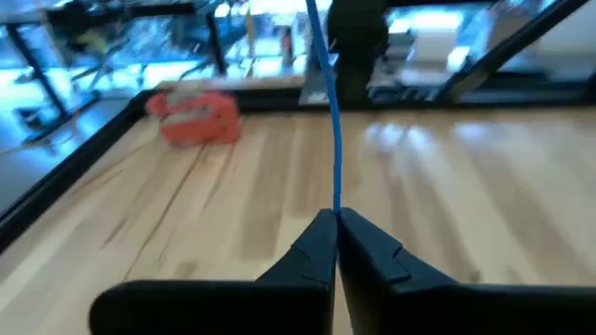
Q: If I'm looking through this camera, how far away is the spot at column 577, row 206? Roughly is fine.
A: 30 cm
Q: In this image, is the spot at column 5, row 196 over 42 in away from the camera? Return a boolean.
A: true
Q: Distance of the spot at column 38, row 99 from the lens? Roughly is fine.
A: 279 cm
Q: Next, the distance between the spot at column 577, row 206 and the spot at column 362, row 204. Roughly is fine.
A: 21 cm
